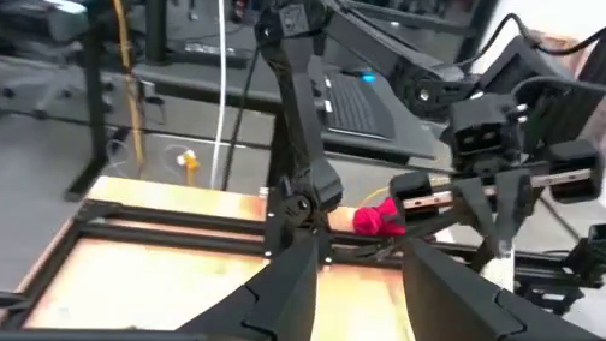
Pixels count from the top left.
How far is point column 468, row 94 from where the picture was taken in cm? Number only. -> 42.7
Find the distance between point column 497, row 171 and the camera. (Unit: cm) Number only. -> 36.0
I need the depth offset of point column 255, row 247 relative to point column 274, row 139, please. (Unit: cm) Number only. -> -33.4
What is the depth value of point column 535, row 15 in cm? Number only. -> 305.1
